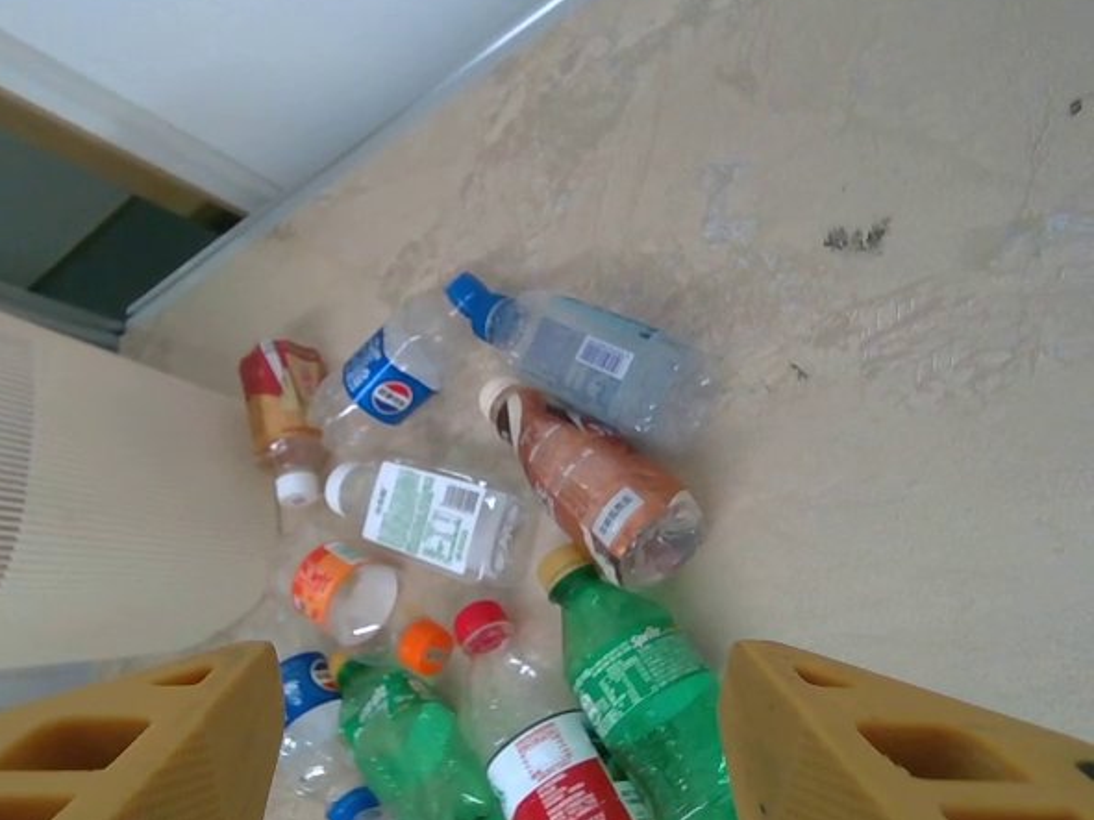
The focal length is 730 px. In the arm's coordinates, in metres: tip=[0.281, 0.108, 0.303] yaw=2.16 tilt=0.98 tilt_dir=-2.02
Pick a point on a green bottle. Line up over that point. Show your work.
Green bottle: pixel (641, 704)
Going straight down, the gripper lands at: (917, 668)
Error right in the image ≈ -0.102 m
Error up in the image ≈ -0.015 m
Image right, in the arm's axes = (cos(yaw), sin(yaw)) = (cos(2.16), sin(2.16)) = (-0.556, 0.831)
Image up, in the arm's axes = (-sin(yaw), cos(yaw)) = (-0.831, -0.556)
Move = error right · image right + error up · image up = -0.102 · (-0.556, 0.831) + (-0.015) · (-0.831, -0.556) = (0.069, -0.076) m
New position = tip + move = (0.281, 0.108) + (0.069, -0.076) = (0.350, 0.032) m
Length of the move = √(0.069² + (-0.076)²) = 0.103 m
Lined up already (within 0.02 m)? 0.103 ≥ 0.02, so no
